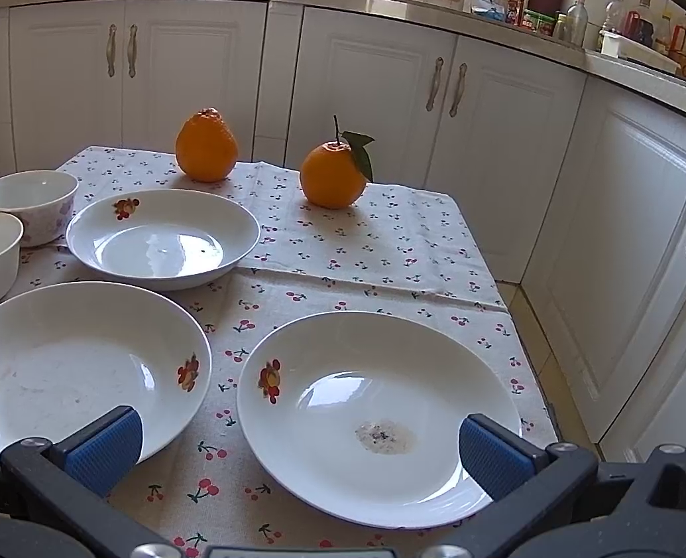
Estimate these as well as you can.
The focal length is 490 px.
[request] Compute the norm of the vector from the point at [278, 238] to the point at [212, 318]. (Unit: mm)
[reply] about 158 mm
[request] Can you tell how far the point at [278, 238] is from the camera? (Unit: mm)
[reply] about 522 mm
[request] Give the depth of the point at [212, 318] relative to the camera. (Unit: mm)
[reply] about 388 mm
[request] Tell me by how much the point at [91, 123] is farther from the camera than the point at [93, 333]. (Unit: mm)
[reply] about 876 mm
